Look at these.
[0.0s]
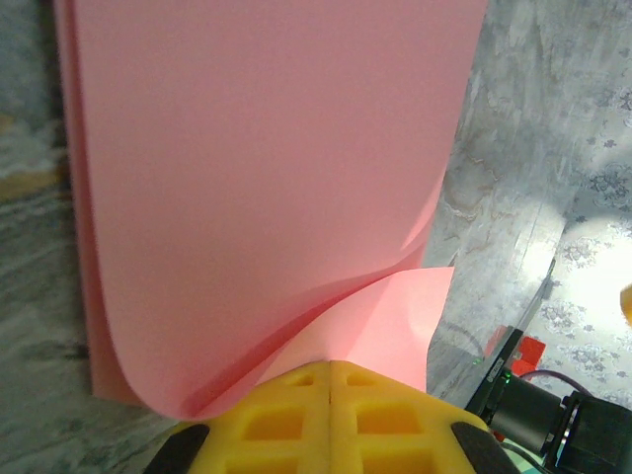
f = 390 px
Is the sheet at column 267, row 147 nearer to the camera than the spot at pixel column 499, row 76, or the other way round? the sheet at column 267, row 147
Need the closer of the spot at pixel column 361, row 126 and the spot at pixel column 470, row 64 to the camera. the spot at pixel column 361, row 126
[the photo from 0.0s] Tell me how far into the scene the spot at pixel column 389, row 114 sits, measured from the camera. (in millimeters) 82 mm
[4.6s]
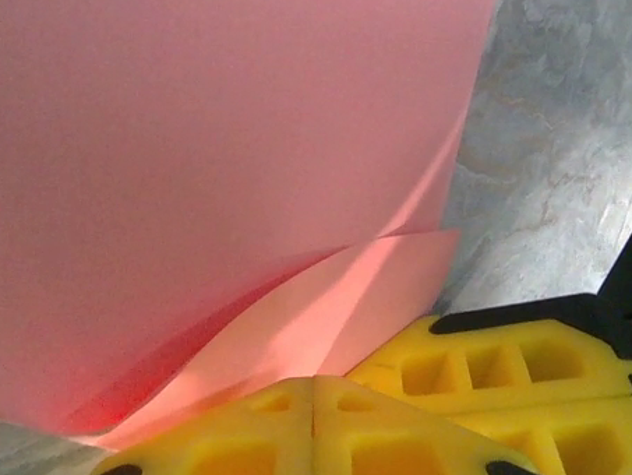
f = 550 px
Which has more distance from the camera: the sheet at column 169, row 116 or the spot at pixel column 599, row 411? the spot at pixel column 599, row 411
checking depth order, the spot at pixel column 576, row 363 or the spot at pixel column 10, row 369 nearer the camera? the spot at pixel column 10, row 369
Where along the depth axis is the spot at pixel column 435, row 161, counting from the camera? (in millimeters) 116 mm
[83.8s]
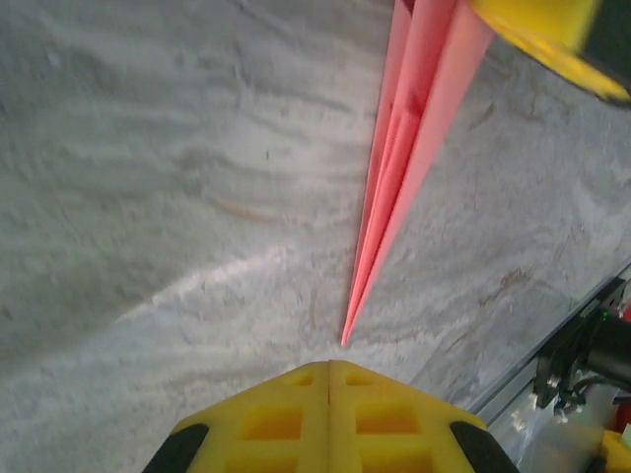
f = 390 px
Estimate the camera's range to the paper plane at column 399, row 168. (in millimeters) 161 mm
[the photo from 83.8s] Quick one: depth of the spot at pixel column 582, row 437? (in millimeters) 551 mm
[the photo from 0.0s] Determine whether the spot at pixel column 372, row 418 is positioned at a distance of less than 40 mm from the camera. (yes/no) no
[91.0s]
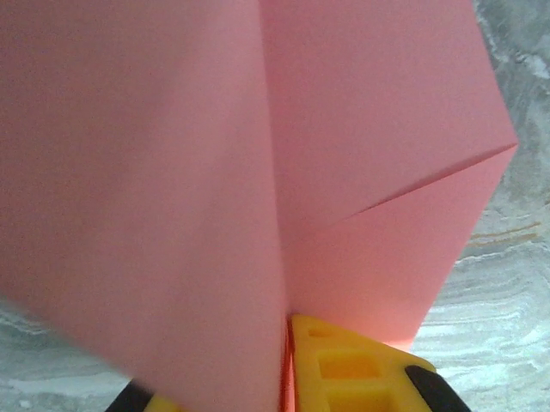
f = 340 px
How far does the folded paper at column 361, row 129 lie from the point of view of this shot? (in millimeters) 77 mm
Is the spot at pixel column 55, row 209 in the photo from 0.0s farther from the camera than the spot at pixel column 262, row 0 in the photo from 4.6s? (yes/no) no
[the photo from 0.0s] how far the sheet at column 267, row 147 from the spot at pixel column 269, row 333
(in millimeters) 35 mm
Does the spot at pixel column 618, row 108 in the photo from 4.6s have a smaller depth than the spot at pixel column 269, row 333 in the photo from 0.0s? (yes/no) no
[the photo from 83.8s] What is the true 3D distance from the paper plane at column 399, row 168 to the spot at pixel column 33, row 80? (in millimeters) 123 mm
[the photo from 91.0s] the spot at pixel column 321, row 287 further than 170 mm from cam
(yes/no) no
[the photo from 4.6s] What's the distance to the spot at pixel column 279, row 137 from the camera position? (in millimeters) 78 mm
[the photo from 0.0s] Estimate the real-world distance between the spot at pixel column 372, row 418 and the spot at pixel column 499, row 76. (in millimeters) 118 mm
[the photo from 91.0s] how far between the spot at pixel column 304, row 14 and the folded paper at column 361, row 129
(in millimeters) 27 mm
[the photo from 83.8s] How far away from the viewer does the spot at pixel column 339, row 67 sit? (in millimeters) 130 mm
